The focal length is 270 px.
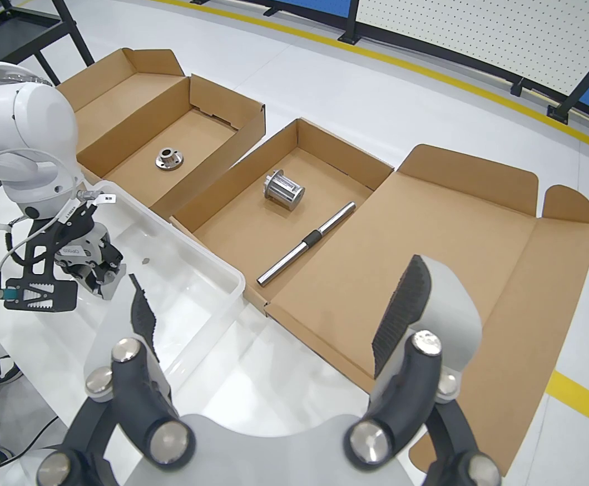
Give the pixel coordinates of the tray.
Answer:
(206,274)

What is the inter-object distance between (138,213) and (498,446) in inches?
19.56

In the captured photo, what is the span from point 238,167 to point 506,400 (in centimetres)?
47.1

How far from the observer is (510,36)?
1125 mm

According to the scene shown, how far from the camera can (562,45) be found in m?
1.044

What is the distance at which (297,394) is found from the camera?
1.168 feet

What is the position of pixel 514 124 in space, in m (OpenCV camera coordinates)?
(0.880, -0.471, 1.040)

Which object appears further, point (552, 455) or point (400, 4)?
point (400, 4)

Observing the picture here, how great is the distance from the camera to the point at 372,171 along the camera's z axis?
486 millimetres

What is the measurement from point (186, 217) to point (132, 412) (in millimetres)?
423

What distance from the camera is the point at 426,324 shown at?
3.14 inches

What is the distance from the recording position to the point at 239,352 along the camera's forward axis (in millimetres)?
379

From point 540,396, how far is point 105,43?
85.74 inches

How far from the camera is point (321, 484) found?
5.1cm

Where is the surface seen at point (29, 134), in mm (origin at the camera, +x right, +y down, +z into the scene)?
(-252, -103, 231)

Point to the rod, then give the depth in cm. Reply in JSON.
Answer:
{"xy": [306, 243], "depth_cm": 44.9}

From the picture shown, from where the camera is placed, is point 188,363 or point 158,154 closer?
point 188,363

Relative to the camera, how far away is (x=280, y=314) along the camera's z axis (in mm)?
325

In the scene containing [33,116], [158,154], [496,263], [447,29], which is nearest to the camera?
[33,116]
